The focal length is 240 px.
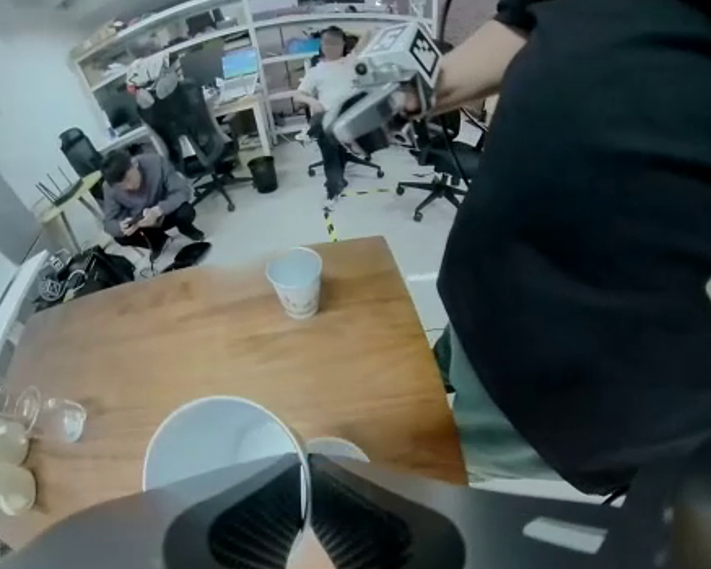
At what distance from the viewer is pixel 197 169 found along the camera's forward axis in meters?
1.678

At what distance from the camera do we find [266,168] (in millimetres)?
1946

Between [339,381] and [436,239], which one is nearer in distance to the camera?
[339,381]

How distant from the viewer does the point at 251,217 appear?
1.888 metres

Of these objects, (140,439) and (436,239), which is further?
(436,239)

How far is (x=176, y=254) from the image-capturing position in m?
1.622

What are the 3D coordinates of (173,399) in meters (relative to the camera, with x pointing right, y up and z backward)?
(-0.260, -0.161, -0.264)

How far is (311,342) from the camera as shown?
1.126 ft

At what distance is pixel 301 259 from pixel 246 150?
2584 mm

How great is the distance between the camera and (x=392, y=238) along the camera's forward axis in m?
1.732

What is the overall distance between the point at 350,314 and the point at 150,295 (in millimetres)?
397

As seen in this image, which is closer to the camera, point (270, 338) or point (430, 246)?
point (270, 338)

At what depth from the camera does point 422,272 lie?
60.93 inches

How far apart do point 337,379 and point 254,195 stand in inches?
86.64

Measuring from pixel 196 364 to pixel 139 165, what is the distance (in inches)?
58.97

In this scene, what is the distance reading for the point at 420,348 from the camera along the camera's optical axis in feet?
1.145

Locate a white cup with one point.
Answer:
(213, 439)

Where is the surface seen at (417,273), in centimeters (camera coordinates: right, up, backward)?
(37.9, 6.9, -153.7)
